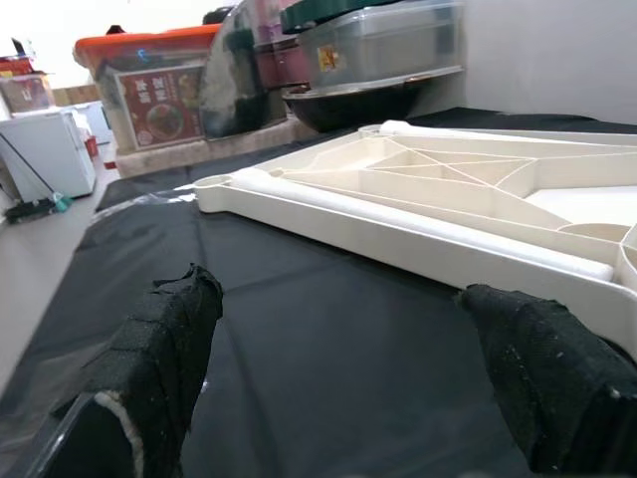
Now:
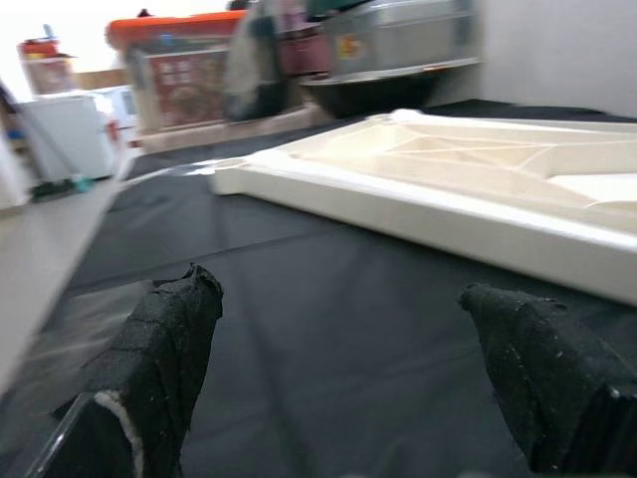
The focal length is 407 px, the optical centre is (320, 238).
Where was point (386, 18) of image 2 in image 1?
[368, 29]
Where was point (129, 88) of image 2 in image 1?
[104, 106]
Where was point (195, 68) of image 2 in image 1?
[171, 84]
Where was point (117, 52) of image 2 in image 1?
[88, 70]
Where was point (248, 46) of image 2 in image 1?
[225, 60]
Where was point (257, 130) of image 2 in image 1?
[238, 147]
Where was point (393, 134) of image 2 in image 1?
[379, 148]
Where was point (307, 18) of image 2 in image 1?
[284, 30]
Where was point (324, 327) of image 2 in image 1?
[317, 395]
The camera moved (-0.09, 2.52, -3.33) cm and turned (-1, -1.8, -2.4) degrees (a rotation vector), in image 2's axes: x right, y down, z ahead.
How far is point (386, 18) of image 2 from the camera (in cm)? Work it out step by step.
Same point in image 1: (368, 29)
Lens distortion: small
With the camera's turn undone = (368, 29) rotated by (1, 1.8, 2.4) degrees = (391, 21)
Disparity in x = 391 - 386 = 5 px, too small to triangulate
Depth by eye: about 82.5 cm
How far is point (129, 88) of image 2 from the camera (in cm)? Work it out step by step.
Same point in image 1: (104, 106)
Lens distortion: small
With the camera's turn undone = (104, 106) rotated by (1, 1.8, 2.4) degrees = (125, 92)
Disparity in x = 125 - 129 = -4 px, too small to triangulate
Depth by eye: about 108.7 cm
